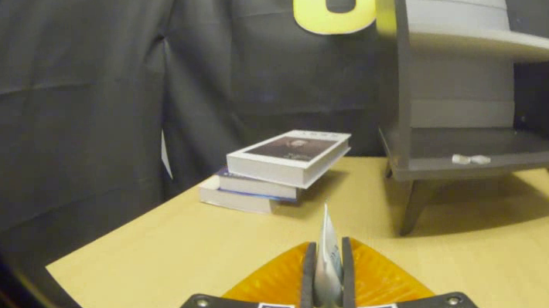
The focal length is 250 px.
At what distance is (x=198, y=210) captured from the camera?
0.493 metres

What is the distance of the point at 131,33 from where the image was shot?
68.2 cm

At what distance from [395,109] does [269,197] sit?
0.281 m

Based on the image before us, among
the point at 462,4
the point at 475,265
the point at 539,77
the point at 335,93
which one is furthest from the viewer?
the point at 335,93

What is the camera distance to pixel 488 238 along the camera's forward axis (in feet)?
0.838

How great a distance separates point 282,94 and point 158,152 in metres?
0.517

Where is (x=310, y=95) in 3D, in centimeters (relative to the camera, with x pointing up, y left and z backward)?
(21.0, -11.0, -75.0)

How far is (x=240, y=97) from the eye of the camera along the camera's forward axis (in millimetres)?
831

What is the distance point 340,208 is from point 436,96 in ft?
1.183

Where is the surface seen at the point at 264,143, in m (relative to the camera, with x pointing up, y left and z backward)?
(0.024, 0.023, -0.542)

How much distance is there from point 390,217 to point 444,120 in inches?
11.79

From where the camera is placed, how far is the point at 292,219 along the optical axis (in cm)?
43.9

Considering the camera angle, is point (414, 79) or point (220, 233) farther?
point (414, 79)

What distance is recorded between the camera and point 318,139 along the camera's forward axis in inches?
22.11

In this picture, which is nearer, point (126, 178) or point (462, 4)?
point (462, 4)

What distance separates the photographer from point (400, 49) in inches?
9.38

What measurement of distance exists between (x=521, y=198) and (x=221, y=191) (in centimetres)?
62.9

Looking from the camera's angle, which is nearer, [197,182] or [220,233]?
[220,233]

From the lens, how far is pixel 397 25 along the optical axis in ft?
0.750

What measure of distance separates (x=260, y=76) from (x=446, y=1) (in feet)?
2.046

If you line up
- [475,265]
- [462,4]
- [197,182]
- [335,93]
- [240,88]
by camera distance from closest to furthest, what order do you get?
[475,265], [462,4], [335,93], [240,88], [197,182]

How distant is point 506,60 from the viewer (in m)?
0.345

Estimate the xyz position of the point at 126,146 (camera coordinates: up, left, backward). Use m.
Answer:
(0.011, 0.516, -0.742)
